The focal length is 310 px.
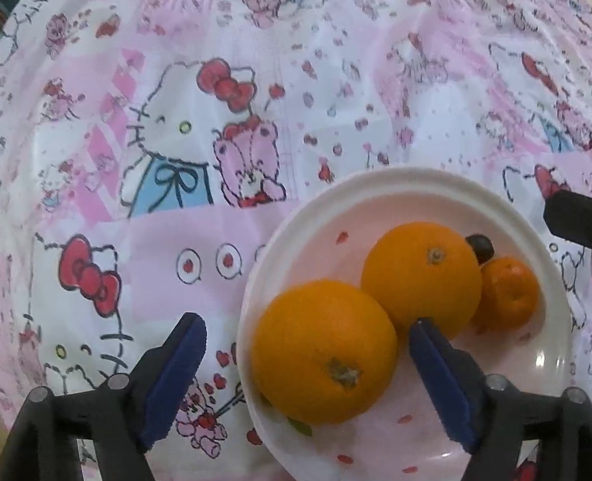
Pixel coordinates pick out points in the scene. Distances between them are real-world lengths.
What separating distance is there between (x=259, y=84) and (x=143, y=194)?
109 millimetres

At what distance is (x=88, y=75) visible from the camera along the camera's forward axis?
0.620ft

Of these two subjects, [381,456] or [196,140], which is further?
[196,140]

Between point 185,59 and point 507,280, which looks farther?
point 185,59

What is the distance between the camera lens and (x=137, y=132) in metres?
0.181

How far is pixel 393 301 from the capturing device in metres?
0.129

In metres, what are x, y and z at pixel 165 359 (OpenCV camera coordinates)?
(-0.040, 0.036, 0.083)

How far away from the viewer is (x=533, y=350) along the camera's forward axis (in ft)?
0.474

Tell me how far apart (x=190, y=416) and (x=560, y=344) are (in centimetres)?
22.1

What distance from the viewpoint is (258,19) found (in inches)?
9.09

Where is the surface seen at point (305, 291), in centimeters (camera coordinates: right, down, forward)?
(0.4, 2.1, 12.8)

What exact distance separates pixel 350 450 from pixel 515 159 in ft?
0.740

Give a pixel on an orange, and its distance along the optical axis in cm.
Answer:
[324,351], 10.6 cm

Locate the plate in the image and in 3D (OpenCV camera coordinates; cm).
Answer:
(405, 182), at (6.4, -3.4, 17.1)

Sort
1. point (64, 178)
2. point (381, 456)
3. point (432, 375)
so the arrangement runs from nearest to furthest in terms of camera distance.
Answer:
point (432, 375), point (381, 456), point (64, 178)

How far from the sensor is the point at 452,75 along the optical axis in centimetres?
21.4

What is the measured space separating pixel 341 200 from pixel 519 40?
319 millimetres

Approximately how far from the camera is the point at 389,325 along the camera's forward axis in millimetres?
118

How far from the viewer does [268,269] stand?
0.152 m
